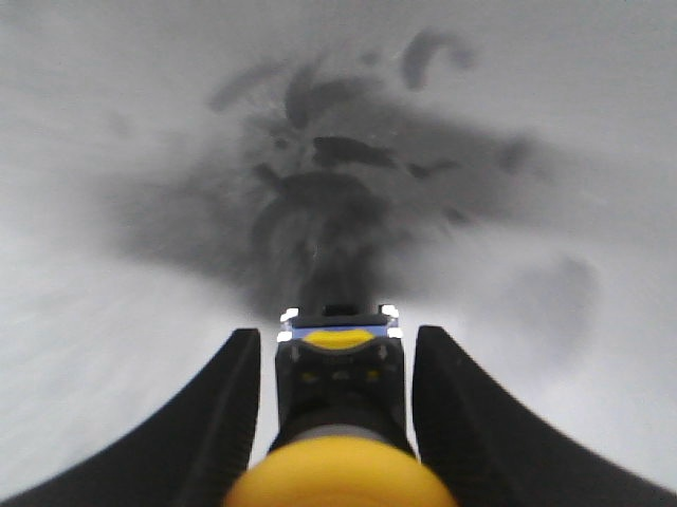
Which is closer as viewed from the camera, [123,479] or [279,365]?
[123,479]

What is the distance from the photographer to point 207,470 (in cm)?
7.2

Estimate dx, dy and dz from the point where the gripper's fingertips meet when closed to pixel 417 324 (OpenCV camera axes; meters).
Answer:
(0.027, -0.001, 0.053)

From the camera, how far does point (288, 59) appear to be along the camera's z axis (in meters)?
0.165

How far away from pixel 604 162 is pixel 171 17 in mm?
145

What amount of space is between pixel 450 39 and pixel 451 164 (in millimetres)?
39

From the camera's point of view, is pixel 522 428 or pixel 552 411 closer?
pixel 522 428

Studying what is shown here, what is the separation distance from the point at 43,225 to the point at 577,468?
6.50 inches

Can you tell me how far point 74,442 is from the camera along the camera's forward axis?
0.581 ft

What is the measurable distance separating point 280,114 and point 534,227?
0.297 ft

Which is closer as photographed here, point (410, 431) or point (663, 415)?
point (410, 431)

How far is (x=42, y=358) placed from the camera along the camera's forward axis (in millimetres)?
174

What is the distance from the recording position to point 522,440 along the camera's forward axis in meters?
0.074

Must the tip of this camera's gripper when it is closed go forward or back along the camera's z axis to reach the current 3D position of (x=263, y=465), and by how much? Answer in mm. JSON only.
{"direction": "back", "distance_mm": 37}

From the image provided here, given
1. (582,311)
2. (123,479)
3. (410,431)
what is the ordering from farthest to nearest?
(582,311)
(410,431)
(123,479)

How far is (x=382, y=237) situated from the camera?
17.1 centimetres

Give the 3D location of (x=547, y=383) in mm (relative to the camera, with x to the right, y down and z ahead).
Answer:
(71, 50, 178)

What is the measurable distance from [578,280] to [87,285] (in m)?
0.161

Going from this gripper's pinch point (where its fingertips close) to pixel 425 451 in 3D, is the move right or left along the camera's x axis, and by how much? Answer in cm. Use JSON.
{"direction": "right", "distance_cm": 1.8}

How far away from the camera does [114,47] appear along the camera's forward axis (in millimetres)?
164

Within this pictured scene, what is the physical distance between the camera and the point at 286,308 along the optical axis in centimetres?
17.2

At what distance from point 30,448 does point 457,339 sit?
0.148 metres

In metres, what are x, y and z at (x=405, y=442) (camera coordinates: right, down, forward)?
(0.013, 0.039, 0.098)

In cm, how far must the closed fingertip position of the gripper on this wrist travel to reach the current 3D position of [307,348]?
1.2

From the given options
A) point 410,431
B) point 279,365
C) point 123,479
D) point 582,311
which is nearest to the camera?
point 123,479

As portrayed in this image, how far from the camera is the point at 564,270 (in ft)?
0.571

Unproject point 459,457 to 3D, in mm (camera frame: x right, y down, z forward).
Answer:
(20, 36, 84)
